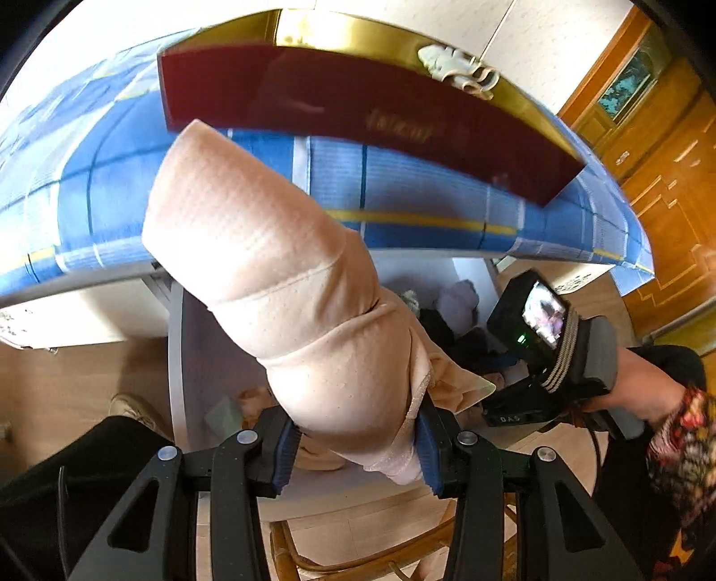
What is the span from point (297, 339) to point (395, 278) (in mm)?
343

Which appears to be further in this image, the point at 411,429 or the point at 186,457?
the point at 411,429

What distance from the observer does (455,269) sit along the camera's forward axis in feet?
1.412

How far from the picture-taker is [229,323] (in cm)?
7.2

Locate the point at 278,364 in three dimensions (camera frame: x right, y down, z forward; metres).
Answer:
(-0.022, 0.016, 0.076)

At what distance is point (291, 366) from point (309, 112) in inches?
4.52

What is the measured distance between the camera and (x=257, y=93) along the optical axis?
0.303ft

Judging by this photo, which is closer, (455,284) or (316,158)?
(316,158)

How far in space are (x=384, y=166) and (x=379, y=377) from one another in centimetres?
11.7

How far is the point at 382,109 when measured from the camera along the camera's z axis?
107 mm

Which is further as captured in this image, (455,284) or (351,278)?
(455,284)

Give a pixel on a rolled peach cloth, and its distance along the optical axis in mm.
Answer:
(286,286), 67 mm

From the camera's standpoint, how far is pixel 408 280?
0.407 metres

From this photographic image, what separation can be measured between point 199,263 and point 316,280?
0.032 meters

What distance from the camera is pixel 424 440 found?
0.268 ft

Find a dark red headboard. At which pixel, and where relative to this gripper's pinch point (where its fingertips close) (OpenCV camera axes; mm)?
[358,116], offset (2, -128, -19)

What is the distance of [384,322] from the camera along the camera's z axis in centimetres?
8.3

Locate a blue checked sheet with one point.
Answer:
[425, 201]

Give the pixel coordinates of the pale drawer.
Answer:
(210, 357)

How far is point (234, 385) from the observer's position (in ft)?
1.000

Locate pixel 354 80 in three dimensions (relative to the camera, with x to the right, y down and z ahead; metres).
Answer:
(0.000, -0.100, 0.091)
